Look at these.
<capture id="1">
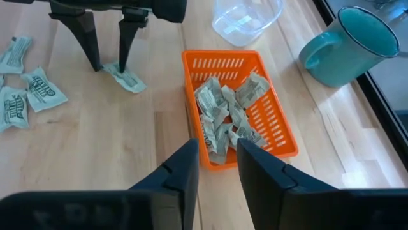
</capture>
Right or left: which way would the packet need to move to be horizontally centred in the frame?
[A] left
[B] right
B

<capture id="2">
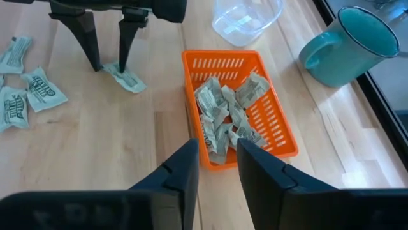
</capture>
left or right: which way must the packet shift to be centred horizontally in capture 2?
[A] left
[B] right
B

